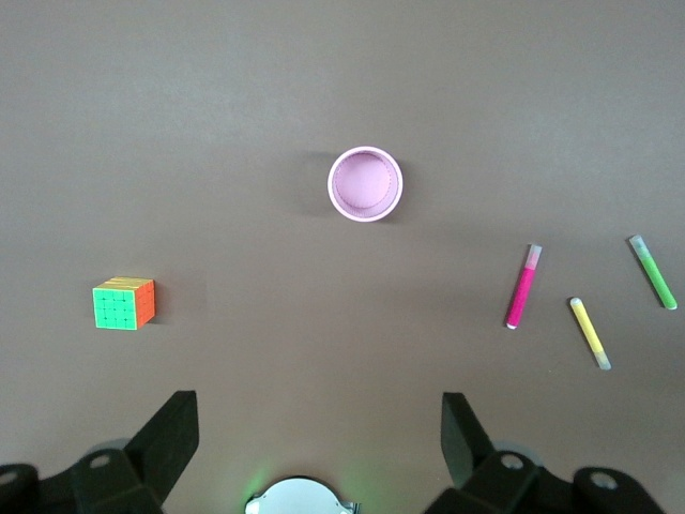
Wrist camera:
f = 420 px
Query: I want to know how far the pale pink cup located at (x=364, y=185) is from the camera.
Result: 59.1 centimetres.
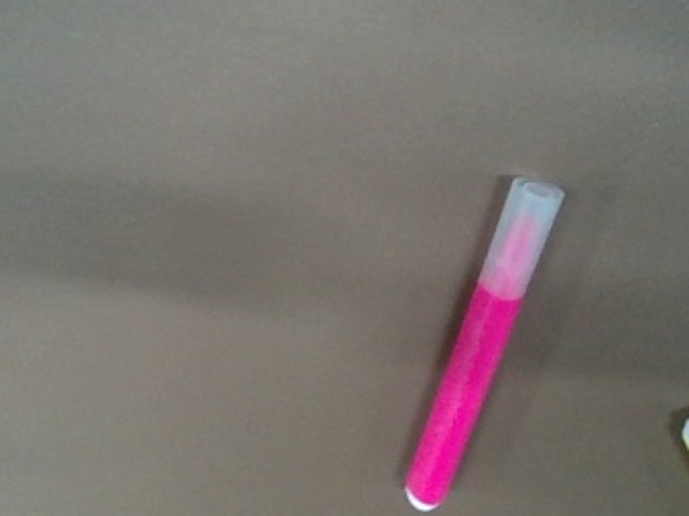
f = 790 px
Query: I want to know how far the pink marker located at (x=480, y=356) is from the camera.
Result: 26.3 centimetres.
